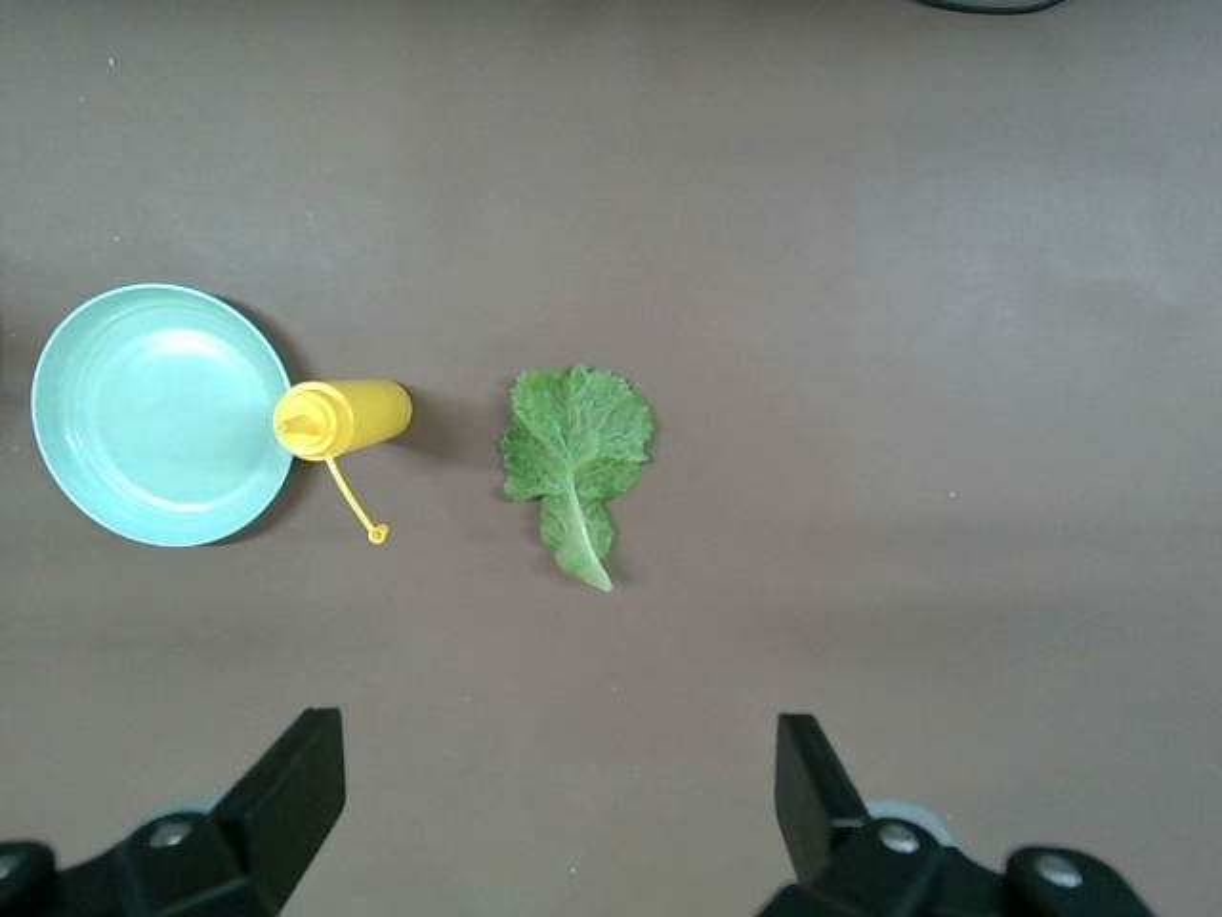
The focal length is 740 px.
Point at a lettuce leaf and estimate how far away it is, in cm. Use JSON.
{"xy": [575, 446], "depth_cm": 56.1}
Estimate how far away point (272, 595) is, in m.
0.599
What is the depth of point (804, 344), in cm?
57.0
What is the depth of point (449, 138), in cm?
54.8
